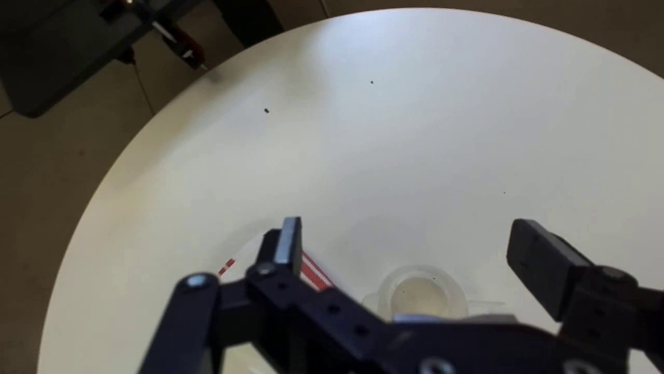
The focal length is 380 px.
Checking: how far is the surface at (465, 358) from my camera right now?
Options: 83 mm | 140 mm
83 mm
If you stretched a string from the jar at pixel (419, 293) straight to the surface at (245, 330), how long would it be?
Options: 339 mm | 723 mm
339 mm
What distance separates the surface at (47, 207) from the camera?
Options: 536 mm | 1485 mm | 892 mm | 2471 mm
1485 mm
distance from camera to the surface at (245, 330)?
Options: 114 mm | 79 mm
114 mm
